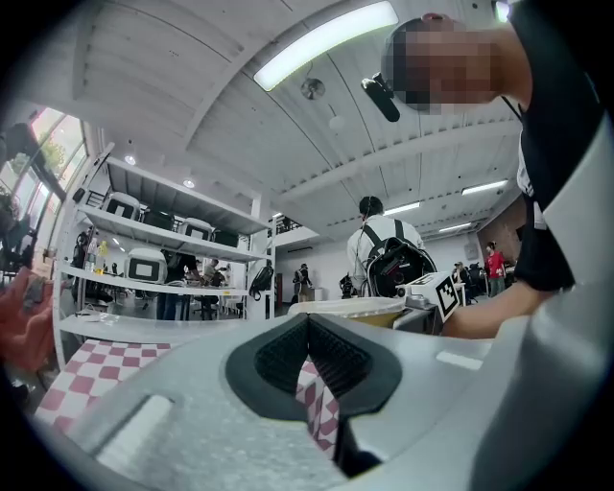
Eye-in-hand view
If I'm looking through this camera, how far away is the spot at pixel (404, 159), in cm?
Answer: I'd estimate 187.3 cm.
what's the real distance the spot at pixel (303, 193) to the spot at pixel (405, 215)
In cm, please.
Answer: Just about 315.2 cm.
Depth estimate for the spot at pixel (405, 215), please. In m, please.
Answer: About 3.693 m from the camera.
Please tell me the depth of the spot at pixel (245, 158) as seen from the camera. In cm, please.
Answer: Close to 190.5 cm.
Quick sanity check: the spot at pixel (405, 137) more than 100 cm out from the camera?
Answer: Yes.
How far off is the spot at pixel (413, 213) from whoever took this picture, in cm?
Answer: It's 355.4 cm away.
